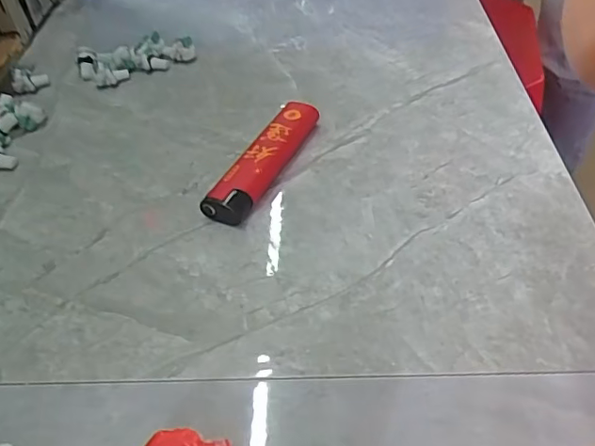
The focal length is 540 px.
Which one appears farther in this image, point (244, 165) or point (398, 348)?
point (244, 165)

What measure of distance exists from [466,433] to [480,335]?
0.034 meters

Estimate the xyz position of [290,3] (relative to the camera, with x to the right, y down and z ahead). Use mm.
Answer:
(-5, -149, 364)

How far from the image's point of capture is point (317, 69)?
30.2 centimetres

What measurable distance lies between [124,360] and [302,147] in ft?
0.406

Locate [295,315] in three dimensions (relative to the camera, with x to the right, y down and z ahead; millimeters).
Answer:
(-1, 32, 186)

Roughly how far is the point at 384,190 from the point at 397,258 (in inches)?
1.50

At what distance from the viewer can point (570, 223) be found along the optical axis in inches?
8.16

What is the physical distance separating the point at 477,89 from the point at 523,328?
145 mm

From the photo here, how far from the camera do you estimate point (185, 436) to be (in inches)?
5.88

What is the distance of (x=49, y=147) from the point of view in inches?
10.50

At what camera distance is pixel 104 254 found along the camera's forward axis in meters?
0.212

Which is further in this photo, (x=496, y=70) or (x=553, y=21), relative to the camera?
(x=553, y=21)

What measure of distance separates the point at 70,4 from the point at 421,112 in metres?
0.277

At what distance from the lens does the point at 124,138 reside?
0.267m

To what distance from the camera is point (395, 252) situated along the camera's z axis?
20.3cm

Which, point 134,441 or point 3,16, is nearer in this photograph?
point 134,441

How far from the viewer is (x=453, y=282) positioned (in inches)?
7.53

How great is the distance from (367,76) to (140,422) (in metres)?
0.210

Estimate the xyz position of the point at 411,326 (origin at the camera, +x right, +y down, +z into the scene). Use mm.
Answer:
(38, 35, 180)

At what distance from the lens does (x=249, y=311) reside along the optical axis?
7.43 inches

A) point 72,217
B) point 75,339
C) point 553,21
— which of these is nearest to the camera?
point 75,339

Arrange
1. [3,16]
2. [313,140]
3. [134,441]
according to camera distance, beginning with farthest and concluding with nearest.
1. [3,16]
2. [313,140]
3. [134,441]
